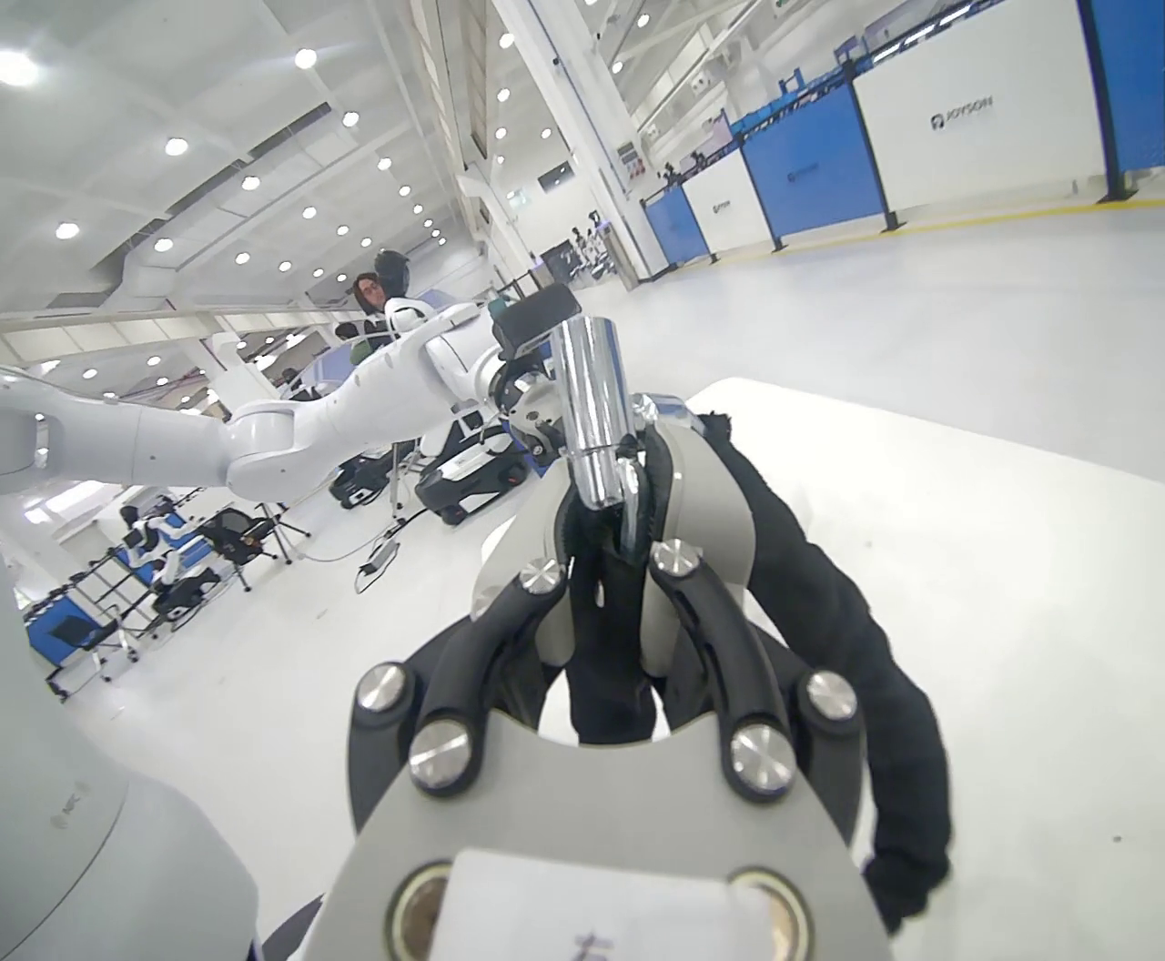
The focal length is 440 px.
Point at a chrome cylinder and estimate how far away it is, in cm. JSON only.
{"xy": [584, 345], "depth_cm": 11.6}
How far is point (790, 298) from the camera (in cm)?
314.6
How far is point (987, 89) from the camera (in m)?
2.165
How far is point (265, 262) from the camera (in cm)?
583.6
